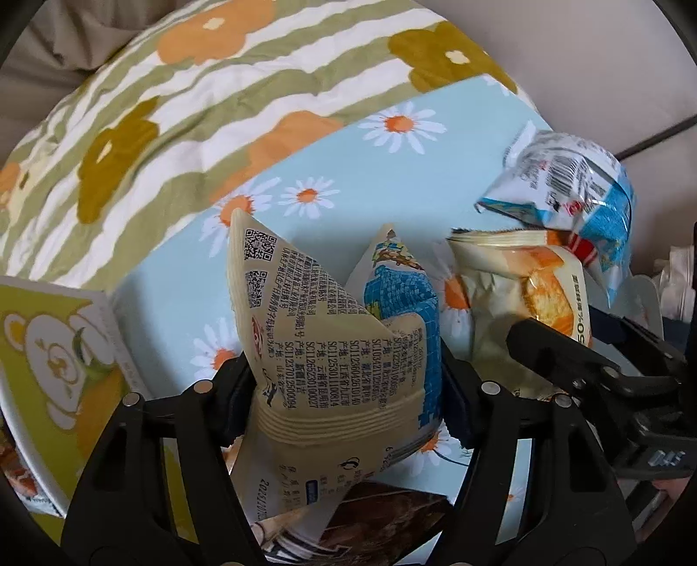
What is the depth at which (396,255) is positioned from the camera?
10.7 cm

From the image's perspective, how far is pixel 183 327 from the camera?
0.528 ft

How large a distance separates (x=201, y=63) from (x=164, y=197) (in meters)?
0.341

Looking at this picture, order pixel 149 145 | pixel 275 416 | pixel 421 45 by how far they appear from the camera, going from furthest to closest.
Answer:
pixel 421 45
pixel 149 145
pixel 275 416

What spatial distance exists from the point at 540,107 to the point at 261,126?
0.708 metres

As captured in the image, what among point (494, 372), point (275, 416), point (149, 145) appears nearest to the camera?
point (275, 416)

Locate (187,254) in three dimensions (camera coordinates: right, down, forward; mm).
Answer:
(-116, -10, 172)

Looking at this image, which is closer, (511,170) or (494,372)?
(494,372)

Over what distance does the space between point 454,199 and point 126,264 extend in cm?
46.1

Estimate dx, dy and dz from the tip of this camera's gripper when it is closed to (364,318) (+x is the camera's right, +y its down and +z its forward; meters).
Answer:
(0.006, -0.020, -0.054)

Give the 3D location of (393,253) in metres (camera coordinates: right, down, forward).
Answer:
(0.019, -0.006, 0.108)

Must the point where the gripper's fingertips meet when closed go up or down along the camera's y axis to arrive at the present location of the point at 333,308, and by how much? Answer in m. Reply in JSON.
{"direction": "up", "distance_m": 0.023}

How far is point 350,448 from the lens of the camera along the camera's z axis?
7.1cm

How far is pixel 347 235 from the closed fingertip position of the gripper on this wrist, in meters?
0.074

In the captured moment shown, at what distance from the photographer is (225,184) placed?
37.1 cm

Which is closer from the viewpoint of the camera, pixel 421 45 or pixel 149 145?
pixel 149 145

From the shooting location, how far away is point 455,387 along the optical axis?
8.0 cm

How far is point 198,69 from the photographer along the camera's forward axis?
1.282 ft

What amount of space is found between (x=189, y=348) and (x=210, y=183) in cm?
30.0

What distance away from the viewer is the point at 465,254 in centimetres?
12.8

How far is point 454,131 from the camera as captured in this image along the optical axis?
0.195 metres

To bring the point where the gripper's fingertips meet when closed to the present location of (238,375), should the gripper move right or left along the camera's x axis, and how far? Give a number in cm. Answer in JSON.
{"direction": "left", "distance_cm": 3.7}

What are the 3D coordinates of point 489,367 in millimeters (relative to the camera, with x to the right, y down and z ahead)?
(80, 56, 128)

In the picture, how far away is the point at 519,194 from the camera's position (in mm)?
153

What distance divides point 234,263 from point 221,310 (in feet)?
0.349

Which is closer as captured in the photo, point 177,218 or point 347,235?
point 347,235

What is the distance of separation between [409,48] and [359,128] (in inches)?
16.25
